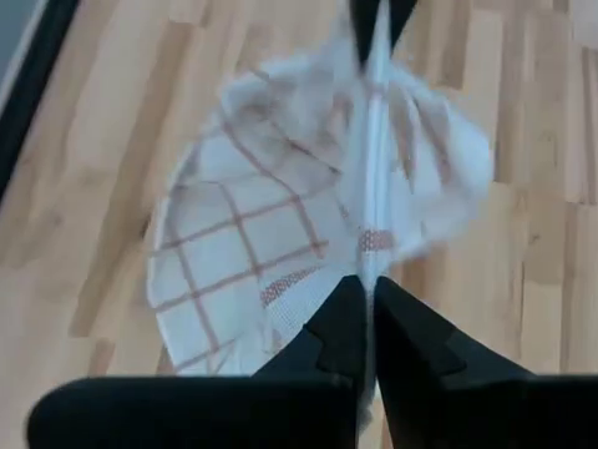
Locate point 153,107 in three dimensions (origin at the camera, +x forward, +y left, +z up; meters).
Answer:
(0.465, 0.161, 0.130)

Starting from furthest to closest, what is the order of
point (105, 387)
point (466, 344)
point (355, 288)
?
point (355, 288) > point (466, 344) > point (105, 387)

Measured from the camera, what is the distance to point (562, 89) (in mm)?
485

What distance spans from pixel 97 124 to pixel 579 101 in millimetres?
577

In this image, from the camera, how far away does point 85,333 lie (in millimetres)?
402

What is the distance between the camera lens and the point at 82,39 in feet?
1.590

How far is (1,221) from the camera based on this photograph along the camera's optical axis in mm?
427

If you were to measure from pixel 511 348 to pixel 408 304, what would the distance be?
39.5 cm

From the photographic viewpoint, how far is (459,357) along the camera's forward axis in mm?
61

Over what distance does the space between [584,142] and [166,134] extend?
497 mm

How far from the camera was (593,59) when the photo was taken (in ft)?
1.637

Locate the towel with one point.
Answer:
(369, 268)

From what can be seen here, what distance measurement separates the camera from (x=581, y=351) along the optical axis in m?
0.404

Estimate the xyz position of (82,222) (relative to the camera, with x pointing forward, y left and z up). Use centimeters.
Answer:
(43.0, 22.0, 0.2)

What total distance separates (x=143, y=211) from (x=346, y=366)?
1.349ft

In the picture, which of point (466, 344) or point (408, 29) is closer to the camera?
point (466, 344)

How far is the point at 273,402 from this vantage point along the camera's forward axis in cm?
3.5

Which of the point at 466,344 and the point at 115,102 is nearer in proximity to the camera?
the point at 466,344
